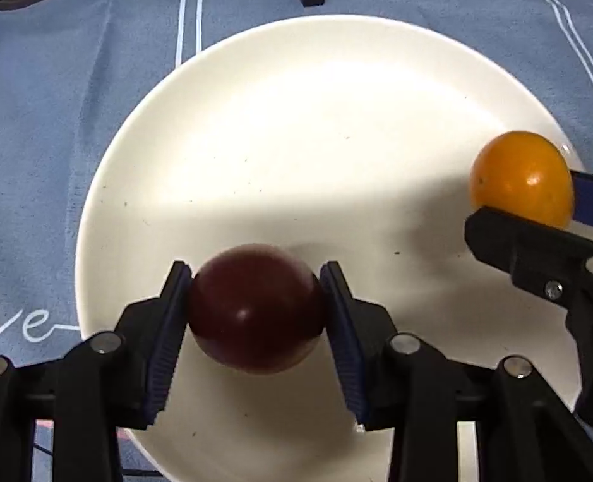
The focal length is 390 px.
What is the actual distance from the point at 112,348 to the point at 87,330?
76mm

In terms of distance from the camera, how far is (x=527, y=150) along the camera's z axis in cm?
10.2

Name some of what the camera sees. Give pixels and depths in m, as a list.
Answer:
- dark red plum [254, 307]: 0.099 m
- white plate [317, 99]: 0.198 m

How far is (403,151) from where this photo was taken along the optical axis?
0.637ft

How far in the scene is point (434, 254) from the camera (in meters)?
0.18

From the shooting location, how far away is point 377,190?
18.9 cm

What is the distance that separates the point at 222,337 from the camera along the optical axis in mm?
100

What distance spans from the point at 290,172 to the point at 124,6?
18.6cm

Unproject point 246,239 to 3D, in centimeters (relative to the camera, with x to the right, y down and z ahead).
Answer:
(-2.3, 0.0, 17.9)

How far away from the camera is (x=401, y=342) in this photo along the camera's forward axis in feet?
0.28

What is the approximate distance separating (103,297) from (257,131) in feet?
0.36

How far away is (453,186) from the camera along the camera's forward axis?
7.47 inches

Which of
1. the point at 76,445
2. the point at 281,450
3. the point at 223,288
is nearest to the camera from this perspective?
the point at 76,445

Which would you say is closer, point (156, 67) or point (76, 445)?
point (76, 445)

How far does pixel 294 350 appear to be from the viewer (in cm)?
10.6

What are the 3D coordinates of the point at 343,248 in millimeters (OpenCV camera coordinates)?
(22, 4, 181)

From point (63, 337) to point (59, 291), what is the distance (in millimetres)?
24

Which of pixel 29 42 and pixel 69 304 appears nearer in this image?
pixel 69 304
